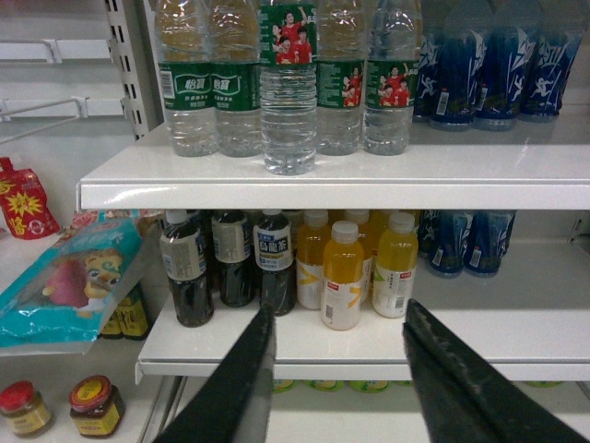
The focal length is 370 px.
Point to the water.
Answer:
(288, 102)

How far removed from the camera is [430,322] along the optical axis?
0.088m

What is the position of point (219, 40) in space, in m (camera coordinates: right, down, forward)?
(-0.095, -0.220, 0.424)

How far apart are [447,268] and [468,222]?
103 mm

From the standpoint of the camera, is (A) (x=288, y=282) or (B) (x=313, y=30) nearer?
(B) (x=313, y=30)

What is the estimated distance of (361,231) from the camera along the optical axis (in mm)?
601

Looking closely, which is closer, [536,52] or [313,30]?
[313,30]

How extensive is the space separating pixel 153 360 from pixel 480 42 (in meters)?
0.693

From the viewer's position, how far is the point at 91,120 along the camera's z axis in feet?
2.368

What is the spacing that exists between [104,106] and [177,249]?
1.160 feet

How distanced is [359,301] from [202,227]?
0.282 meters

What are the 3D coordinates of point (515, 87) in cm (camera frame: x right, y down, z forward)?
(33.6, -22.3, 57.2)

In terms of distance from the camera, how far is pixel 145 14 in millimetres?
661

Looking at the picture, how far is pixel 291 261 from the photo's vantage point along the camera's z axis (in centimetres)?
60.8

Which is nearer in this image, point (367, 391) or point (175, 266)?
point (175, 266)

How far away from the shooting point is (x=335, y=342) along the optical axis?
59.2cm

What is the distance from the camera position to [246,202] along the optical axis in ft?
1.370

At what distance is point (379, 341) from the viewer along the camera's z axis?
23.41 inches
